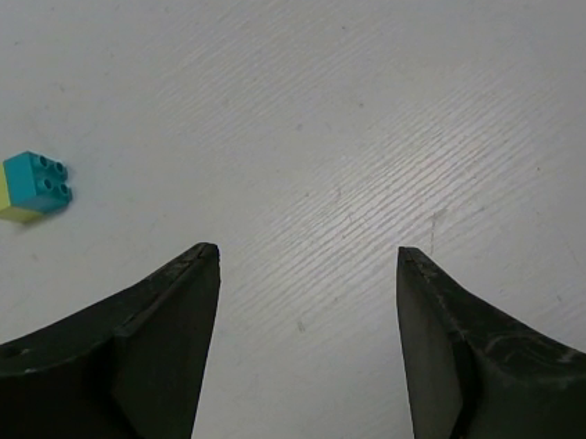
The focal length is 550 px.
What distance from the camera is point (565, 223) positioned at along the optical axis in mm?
291

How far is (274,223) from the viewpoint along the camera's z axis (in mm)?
336

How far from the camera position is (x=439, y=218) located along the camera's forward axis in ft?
1.02

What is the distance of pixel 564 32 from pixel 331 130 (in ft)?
0.49

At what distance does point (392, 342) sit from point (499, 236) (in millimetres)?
85

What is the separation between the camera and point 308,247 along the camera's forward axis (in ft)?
1.08

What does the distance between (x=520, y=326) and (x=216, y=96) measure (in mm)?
304

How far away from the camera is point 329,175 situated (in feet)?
1.09

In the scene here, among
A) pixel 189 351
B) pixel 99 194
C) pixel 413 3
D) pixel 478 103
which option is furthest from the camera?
pixel 99 194

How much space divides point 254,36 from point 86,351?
31.5cm

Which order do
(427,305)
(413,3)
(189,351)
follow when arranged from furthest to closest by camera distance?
(413,3)
(189,351)
(427,305)

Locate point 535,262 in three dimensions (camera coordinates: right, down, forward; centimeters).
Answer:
(13.3, 2.4, 29.2)

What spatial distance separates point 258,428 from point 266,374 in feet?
0.10

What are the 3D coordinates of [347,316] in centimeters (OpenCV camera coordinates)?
(3.1, 5.6, 31.6)

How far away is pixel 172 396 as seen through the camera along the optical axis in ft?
0.36

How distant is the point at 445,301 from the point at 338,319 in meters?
0.22

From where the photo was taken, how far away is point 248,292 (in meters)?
0.33

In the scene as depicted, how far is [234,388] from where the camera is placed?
0.33 metres

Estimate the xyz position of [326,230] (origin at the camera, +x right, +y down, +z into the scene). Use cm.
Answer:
(2.0, 0.6, 32.7)

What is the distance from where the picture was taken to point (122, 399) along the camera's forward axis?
84mm

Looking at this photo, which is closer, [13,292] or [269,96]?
[269,96]

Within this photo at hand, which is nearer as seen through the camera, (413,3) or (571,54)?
(571,54)

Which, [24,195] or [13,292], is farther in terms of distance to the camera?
[13,292]
